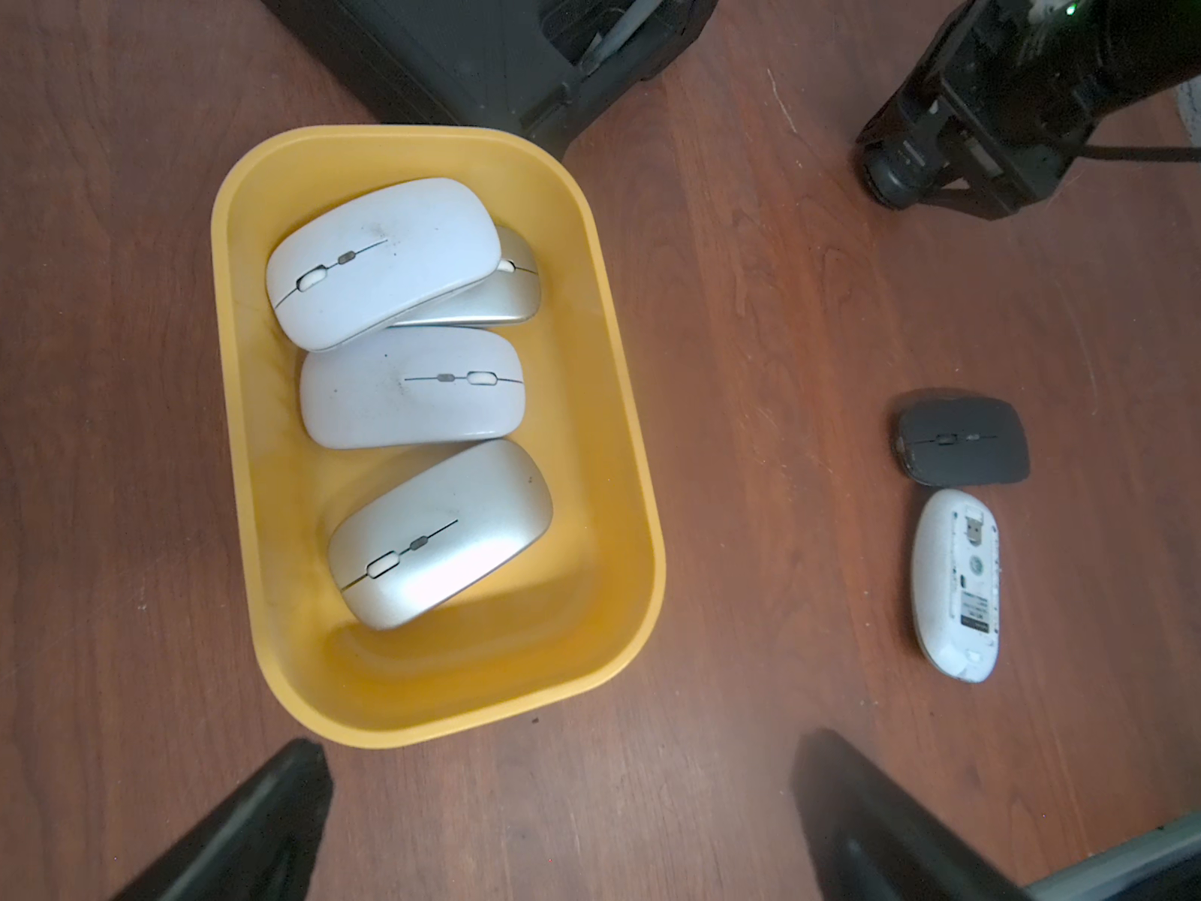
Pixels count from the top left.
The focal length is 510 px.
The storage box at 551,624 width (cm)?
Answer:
Close to 16.5 cm.
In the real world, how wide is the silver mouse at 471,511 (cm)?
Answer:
About 5.5 cm, judging by the image.
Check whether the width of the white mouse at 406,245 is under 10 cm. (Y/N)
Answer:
Y
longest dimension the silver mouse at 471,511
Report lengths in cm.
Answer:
About 10.9 cm.
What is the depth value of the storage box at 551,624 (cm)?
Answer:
The camera is 26.9 cm from the storage box at 551,624.
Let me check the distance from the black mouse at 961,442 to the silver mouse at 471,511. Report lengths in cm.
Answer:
Approximately 33.7 cm.
